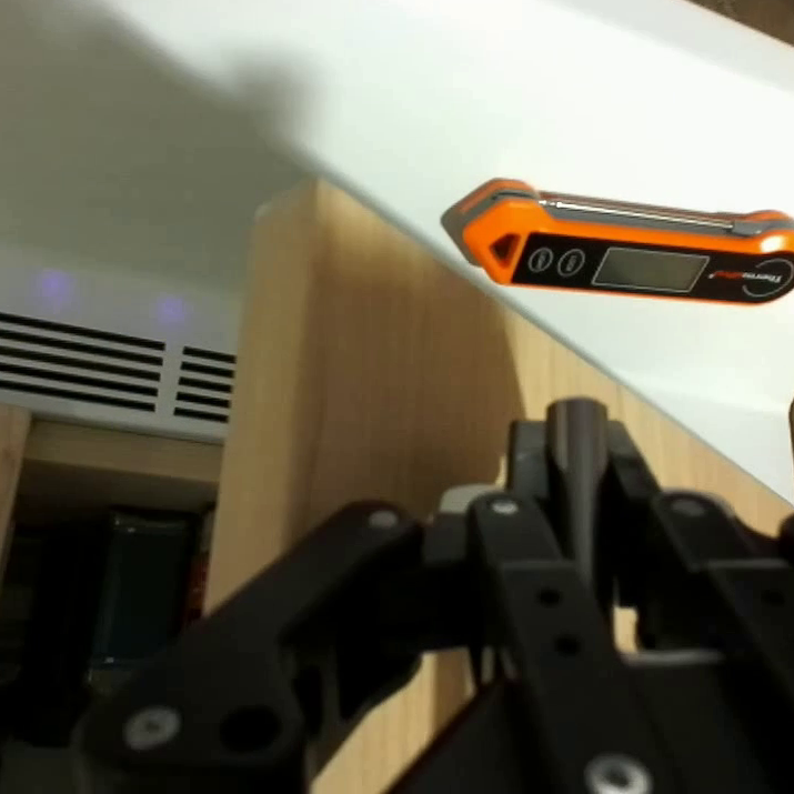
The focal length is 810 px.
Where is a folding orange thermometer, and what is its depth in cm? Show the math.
Pixel: (545, 240)
Edges: (621, 293), (632, 203)
Span in the image = √((632 − 621)² + (293 − 203)²) = 91 px
True span ≈ 3.8 cm
Depth = focal length × true span ÷ span in the image = 810 × 3.8 ÷ 91 = 33.8 cm
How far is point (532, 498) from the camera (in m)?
0.131
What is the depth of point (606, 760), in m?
0.071
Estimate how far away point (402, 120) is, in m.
0.296
